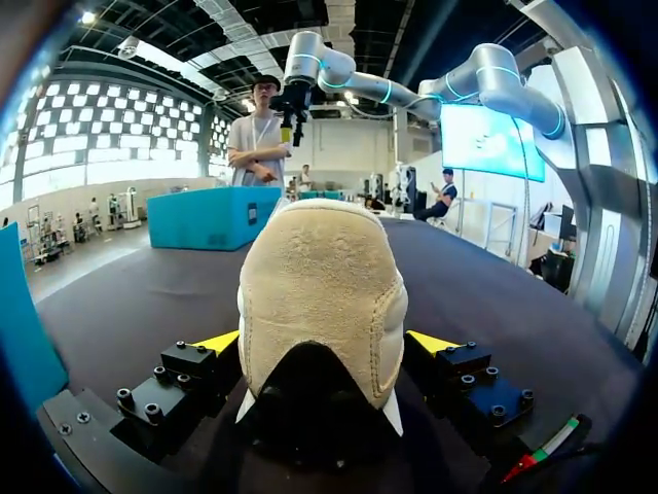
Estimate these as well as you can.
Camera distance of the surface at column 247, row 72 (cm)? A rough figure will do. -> 427 cm
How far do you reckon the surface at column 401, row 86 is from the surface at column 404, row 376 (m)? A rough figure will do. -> 0.83 m
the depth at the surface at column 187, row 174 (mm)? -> 5697 mm
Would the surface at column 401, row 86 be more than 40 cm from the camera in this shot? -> yes
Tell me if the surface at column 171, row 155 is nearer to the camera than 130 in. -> no
